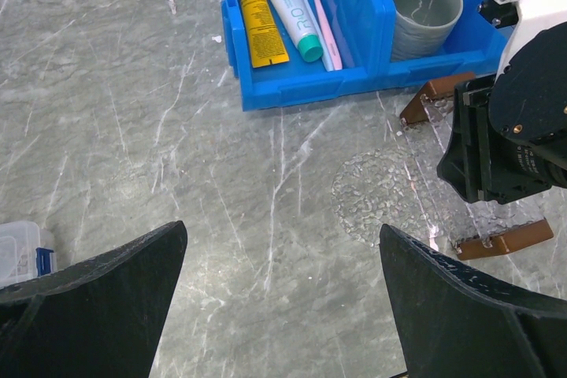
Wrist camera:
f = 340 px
Q: What's the distance from my viewpoint to the teal cap at column 311, row 50? (in inches)
A: 16.2 inches
Q: Camera-to-blue bin at column 292, row 83 range? (in inches)
A: 14.2 inches
Q: sideways offset the teal cap at column 311, row 50 vs gripper
(in inches)
A: right: 0.9 inches
